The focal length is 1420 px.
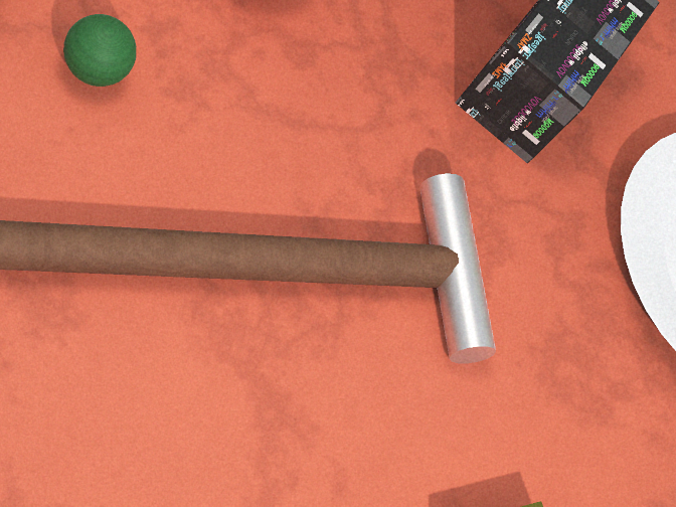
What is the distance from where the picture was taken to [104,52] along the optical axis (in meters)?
0.770

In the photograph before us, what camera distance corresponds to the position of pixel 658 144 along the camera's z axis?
3.032ft

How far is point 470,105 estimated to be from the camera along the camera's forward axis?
89.2 centimetres

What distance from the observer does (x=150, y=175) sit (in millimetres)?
790

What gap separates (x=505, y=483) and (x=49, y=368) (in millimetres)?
260

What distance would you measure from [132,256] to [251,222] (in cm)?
8.9

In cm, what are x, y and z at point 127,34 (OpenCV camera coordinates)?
(-11.5, -12.0, 78.1)

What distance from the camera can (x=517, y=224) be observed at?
0.876m

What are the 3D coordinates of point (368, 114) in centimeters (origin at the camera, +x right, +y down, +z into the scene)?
(1.9, -8.5, 86.8)

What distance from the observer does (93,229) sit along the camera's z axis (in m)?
0.735

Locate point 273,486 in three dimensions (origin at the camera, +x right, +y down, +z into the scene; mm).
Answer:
(-34, 121, 737)

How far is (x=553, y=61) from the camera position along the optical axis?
84.7 centimetres

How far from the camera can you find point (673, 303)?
0.886m

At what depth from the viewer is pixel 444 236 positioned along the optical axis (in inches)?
32.36

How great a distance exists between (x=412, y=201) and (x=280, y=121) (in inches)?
3.66
